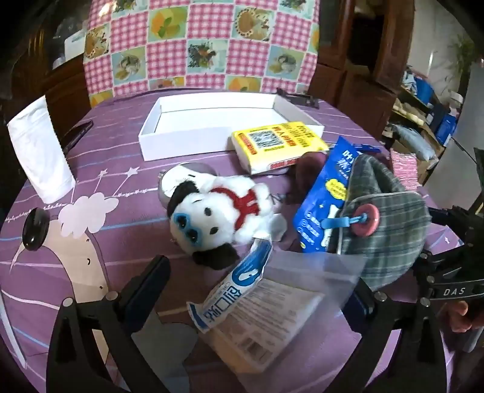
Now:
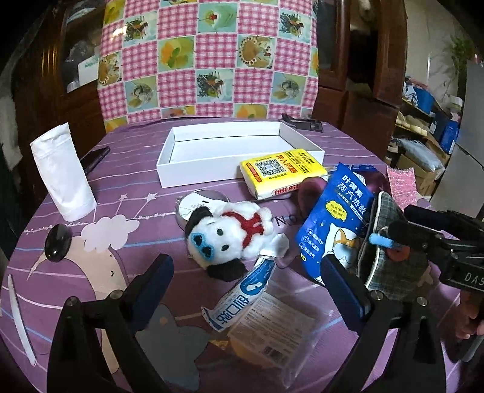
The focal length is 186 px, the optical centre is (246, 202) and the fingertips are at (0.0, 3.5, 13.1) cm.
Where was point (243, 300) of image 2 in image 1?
[234, 292]
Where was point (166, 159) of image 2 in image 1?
[150, 130]
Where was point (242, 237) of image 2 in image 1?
[234, 218]
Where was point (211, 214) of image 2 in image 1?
[198, 190]
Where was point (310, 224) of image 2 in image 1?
[309, 205]
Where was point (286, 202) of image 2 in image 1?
[282, 178]
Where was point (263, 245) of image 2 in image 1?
[257, 228]
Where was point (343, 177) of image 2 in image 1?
[344, 153]
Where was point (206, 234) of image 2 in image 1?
[191, 214]
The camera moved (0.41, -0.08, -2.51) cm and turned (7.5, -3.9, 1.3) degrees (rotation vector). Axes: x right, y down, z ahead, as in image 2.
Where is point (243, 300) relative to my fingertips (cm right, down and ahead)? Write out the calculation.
Same point in image 1: (234, 292)
Lens distortion: too large to triangulate
Depth ≈ 13.4 cm
Right of the camera ≈ -0.2 cm
Down from the camera ≈ 7.8 cm
From the fingertips = (right, down, depth) − fingertips = (-0.2, 7.8, 13.4) − (0.0, 3.5, 13.1) = (-0.2, 4.3, 0.3) cm
Would the fingertips close on that exact spot? no
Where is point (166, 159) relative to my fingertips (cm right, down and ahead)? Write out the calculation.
Same point in image 1: (150, 130)
Lens distortion: too large to triangulate
Depth ≈ 29.2 cm
Right of the camera ≈ -13.7 cm
Down from the camera ≈ -7.4 cm
From the fingertips = (right, down, depth) − fingertips = (-13.7, -7.4, 29.2) − (0.0, 3.5, 13.1) = (-13.7, -10.9, 16.1) cm
Would the fingertips close on that exact spot? no
